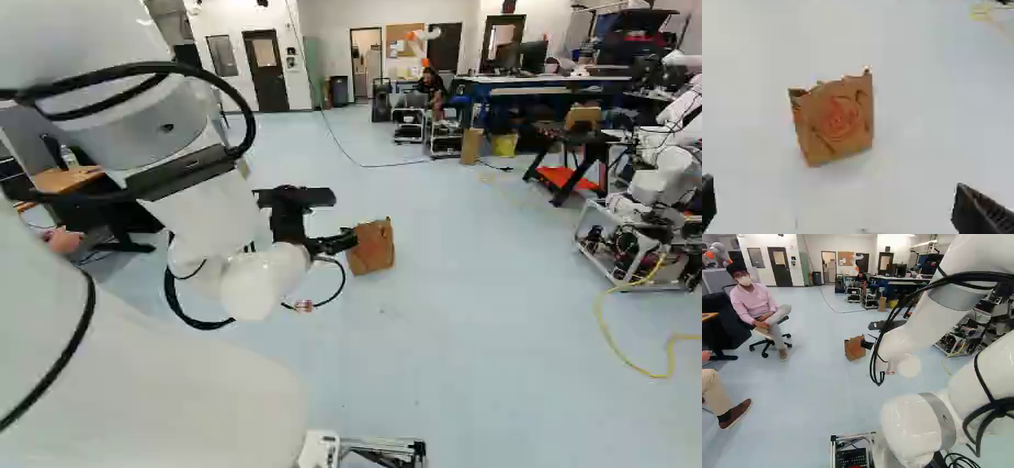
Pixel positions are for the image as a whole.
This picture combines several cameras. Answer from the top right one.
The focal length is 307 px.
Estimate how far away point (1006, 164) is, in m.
1.30
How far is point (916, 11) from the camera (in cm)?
257.1
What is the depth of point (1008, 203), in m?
1.15
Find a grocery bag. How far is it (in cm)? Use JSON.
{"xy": [834, 121], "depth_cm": 123.9}
